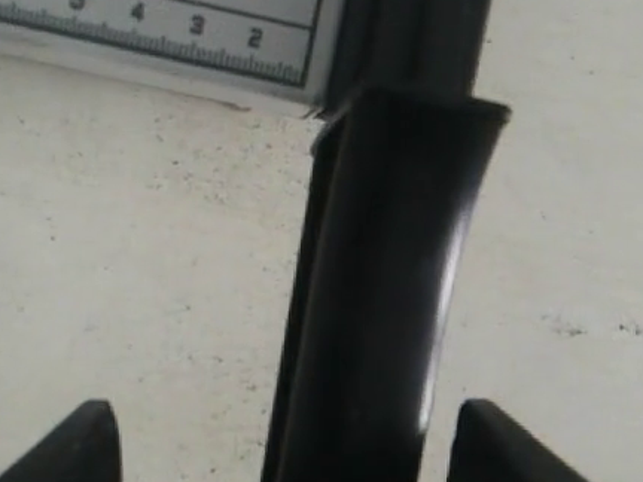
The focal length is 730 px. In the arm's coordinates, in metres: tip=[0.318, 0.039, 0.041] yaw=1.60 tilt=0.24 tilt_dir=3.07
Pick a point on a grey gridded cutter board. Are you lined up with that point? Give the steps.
Grey gridded cutter board: pixel (212, 12)
Spot straight below the gripper: (287, 450)
Gap right in the picture ≈ -0.015 m
Gap up in the picture ≈ 0.071 m
Picture right, in the arm's axes = (cos(yaw), sin(yaw)) = (cos(1.60), sin(1.60)) = (-0.029, 1.000)
Picture up, in the arm's axes = (-sin(yaw), cos(yaw)) = (-1.000, -0.029)
Move = gap right * picture right + gap up * picture up = -0.015 * (-0.029, 1.000) + 0.071 * (-1.000, -0.029) = (-0.071, -0.017) m
Target = tip + move = (0.318, 0.039) + (-0.071, -0.017) = (0.247, 0.022) m
Distance to move = sqrt((-0.071)^2 + (-0.017)^2) = 0.073 m
Lined up (within 0.02 m)? 0.073 >= 0.02, so no
